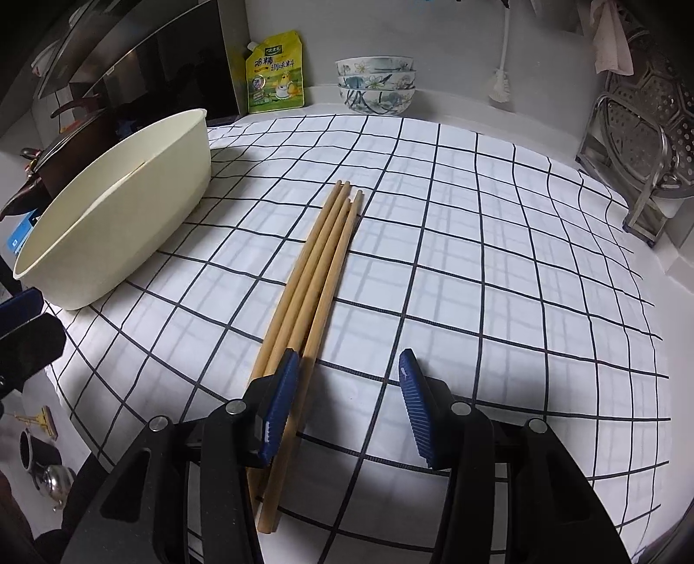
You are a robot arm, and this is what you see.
What's the distance from my viewpoint to the point at (345, 348) in centimeters? Return JSON.
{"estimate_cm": 13.9}
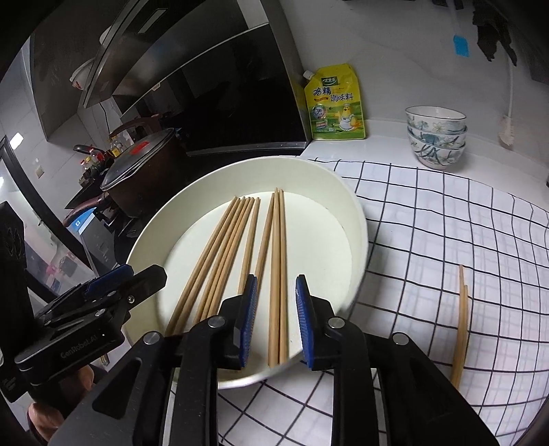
What's the distance from my viewpoint to the point at (273, 335) in centimeters? Return JSON.
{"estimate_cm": 17.7}
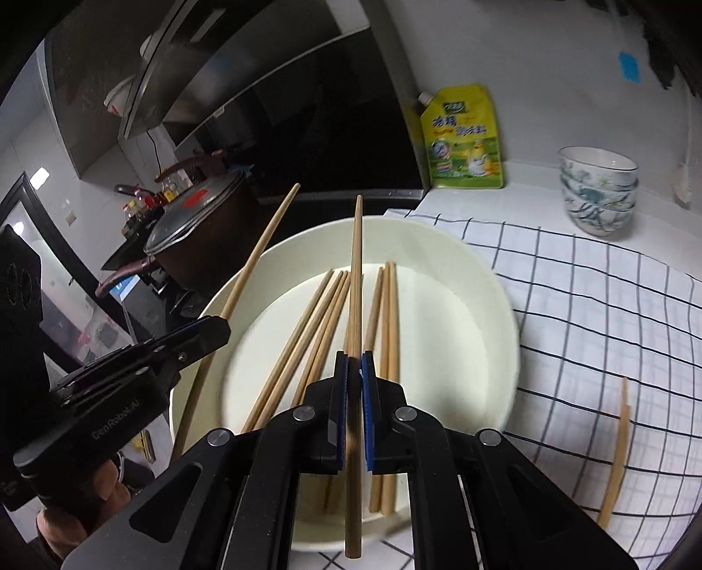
What's the distance from my viewpoint to the point at (221, 332) in centimeters? Return JSON.
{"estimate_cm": 14.7}
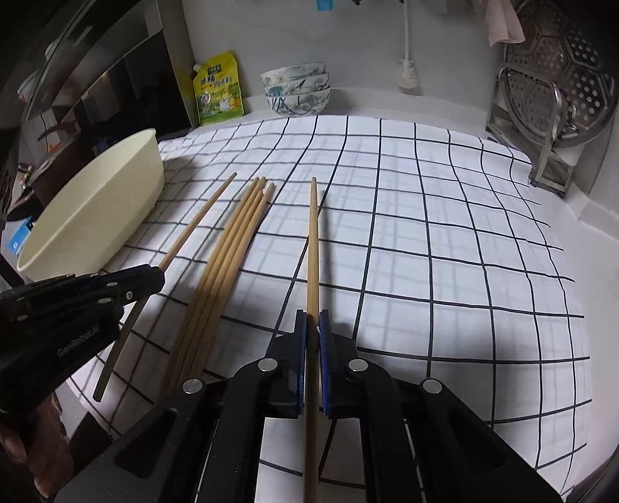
What's the distance from my viewpoint to the point at (334, 124) in centimeters? Return JSON.
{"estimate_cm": 29.8}
